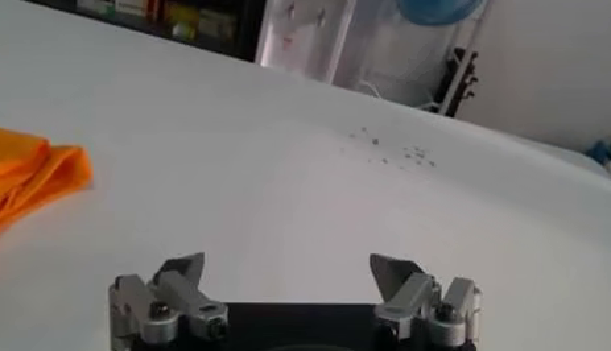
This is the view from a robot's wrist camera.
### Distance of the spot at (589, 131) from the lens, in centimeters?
200.3 centimeters.

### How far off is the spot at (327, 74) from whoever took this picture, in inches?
63.1 inches.

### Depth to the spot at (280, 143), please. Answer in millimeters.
471 millimeters.

